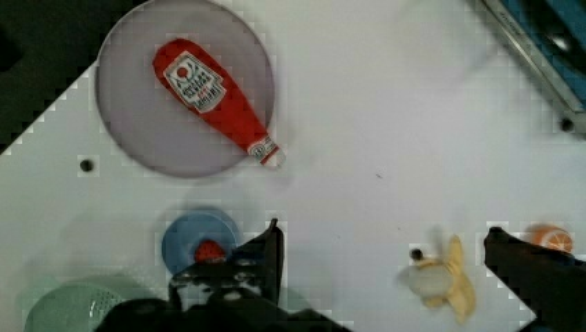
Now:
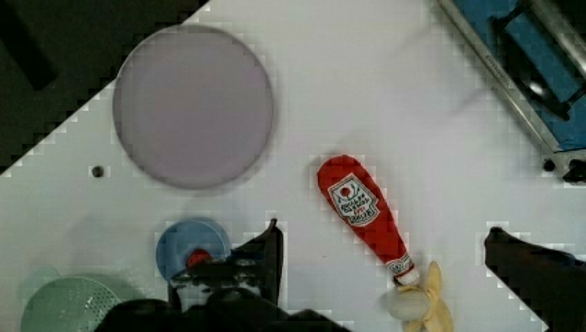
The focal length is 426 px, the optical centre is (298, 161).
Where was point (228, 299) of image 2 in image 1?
on the gripper
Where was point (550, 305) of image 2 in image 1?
on the gripper
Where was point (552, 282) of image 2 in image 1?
on the gripper
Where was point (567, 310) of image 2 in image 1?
on the gripper
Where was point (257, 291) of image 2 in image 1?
on the gripper
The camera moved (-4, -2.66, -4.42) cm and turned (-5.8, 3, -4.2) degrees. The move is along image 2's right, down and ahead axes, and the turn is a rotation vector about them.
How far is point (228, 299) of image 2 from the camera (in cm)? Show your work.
Match in image 1: it moves with the camera, so can't triangulate
Depth ≈ 9.9 cm
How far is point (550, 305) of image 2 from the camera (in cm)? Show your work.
Match in image 1: it moves with the camera, so can't triangulate
Depth ≈ 12.8 cm
